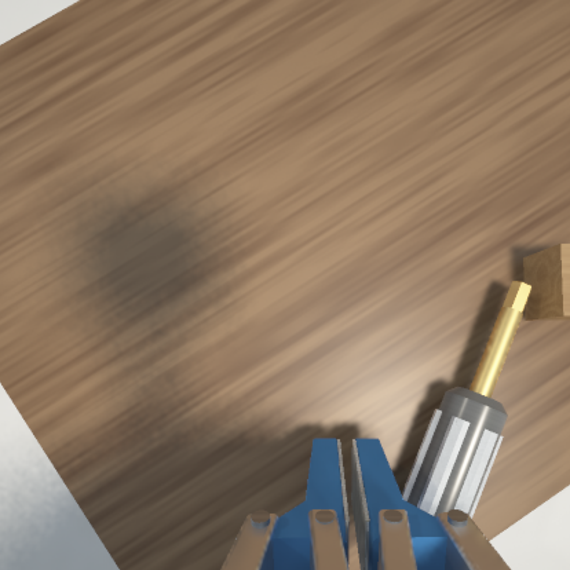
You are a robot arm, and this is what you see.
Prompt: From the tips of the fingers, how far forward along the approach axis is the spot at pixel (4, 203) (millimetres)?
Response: About 34 millimetres.

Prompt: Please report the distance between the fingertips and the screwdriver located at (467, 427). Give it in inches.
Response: About 1.6 inches.

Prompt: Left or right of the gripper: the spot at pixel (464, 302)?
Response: Right.

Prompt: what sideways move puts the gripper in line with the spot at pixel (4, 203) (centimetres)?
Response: Left by 12.0 centimetres.

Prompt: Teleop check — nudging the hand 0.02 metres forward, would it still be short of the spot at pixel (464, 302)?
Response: Yes.

